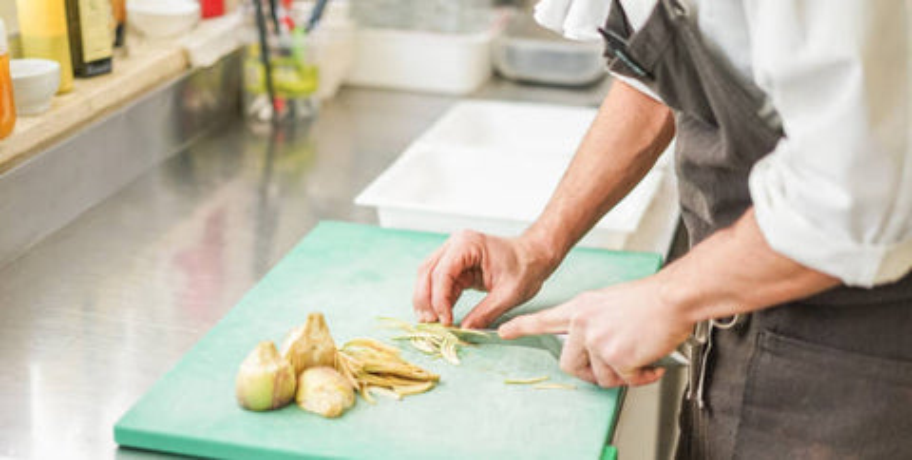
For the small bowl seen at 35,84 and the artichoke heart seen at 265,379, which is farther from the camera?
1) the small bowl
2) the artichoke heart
1
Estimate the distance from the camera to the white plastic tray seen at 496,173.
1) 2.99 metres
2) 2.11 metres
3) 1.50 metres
2
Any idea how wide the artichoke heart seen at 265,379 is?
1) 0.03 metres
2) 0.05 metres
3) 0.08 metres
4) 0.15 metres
2
